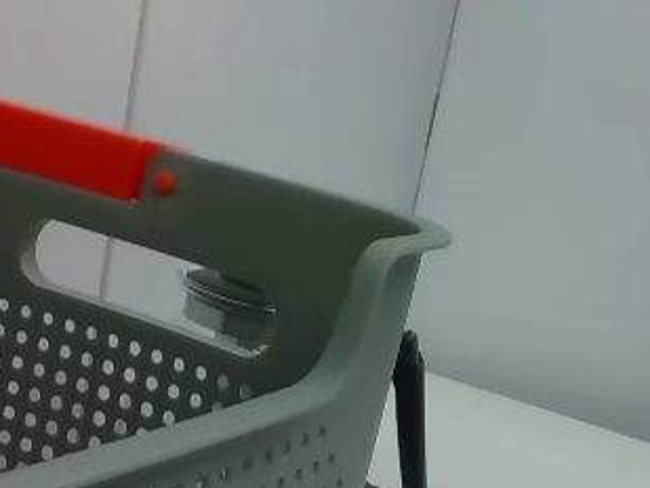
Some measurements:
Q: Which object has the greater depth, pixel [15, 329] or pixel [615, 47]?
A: Pixel [615, 47].
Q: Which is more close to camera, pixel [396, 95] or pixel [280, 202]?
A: Pixel [280, 202].
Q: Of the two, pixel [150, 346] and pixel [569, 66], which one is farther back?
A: Pixel [569, 66].
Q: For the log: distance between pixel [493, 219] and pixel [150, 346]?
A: Around 21.9 in.
